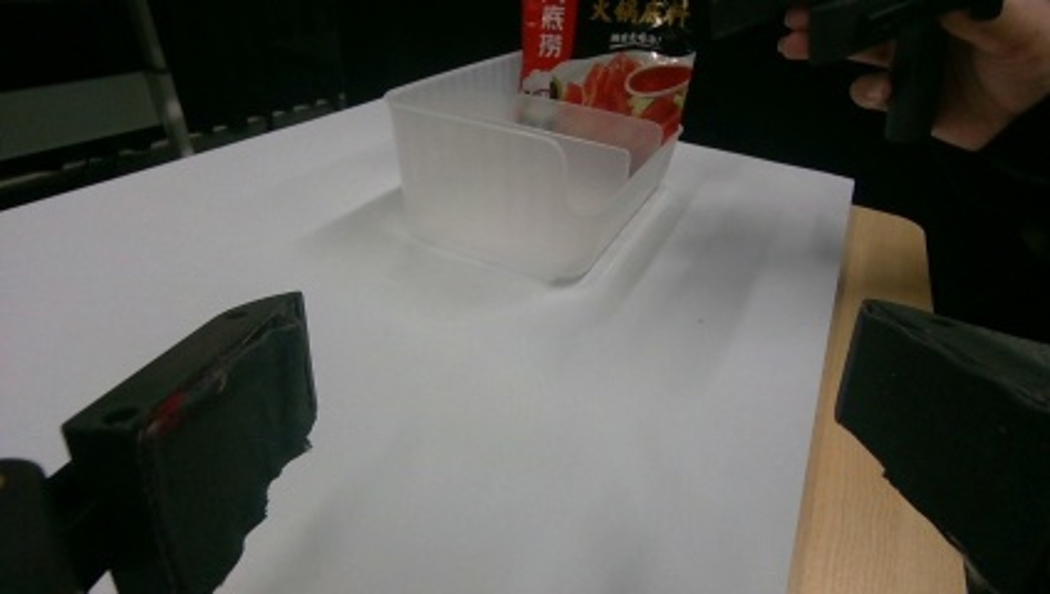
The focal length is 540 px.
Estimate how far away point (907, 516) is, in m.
0.232
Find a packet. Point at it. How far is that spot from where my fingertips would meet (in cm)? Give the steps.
Where the fingertips would meet: pixel (571, 333), depth ≈ 11.4 cm
Packet: pixel (607, 48), depth ≈ 42.9 cm
Ahead = object depth − fingertip depth = 42.9 − 11.4 = 31.5 cm
Right of the fingertips ≈ 5.7 cm
Down from the fingertips ≈ -20.7 cm
Total distance = √(ahead² + right² + down²) = √(31.5² + 5.7² + (-20.7)²) = 38.1 cm
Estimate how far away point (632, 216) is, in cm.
39.9
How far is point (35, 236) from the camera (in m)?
0.338
